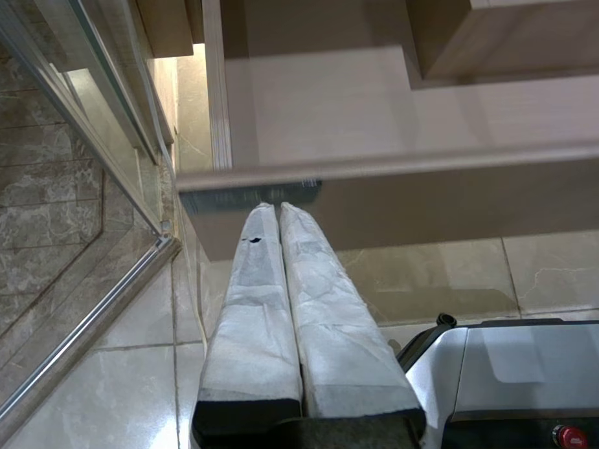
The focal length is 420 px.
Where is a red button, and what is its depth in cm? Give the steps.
Pixel: (568, 437)
Endpoints: (553, 437), (586, 437)
Size in pixels = 586 - 553 = 33 px
Actual size: about 3.3 cm
Distance from the camera = focal length * actual size / size in pixels = 420 * 3.3 / 33 = 42.0 cm
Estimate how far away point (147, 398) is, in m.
0.67
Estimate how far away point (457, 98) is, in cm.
52.1
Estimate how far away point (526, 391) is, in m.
0.45
